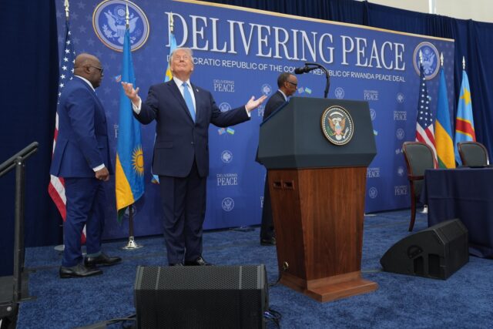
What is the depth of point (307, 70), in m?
2.996
